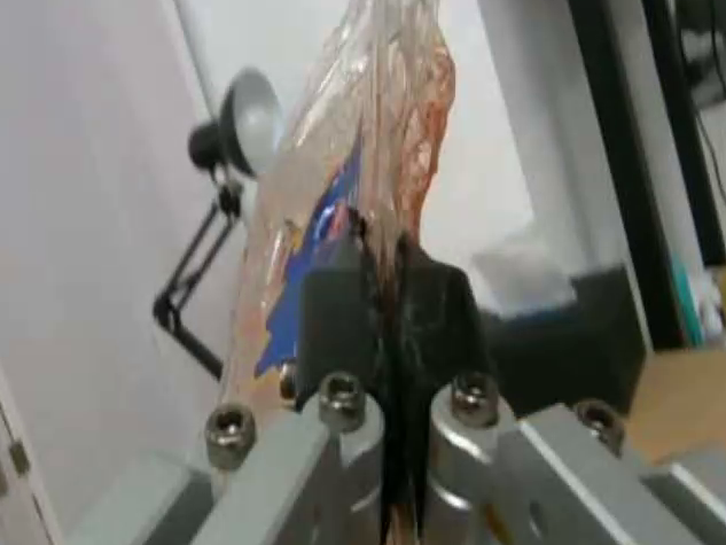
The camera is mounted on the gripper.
| d(the surface at 392,145, the surface at 82,397) | 103 cm |
| the surface at 77,388 minus the surface at 545,166 depth | 18 cm |
| point-to-point distance the surface at 193,218–the surface at 570,29 | 74 cm |
| Euclidean distance the surface at 77,388 to the surface at 30,527 | 19 cm |
| shallower of the surface at 392,145 and the surface at 82,397 | the surface at 392,145 |
| the surface at 570,29 camera distance | 91 cm |
| closer: the surface at 193,218 or the surface at 30,527 | the surface at 30,527 |
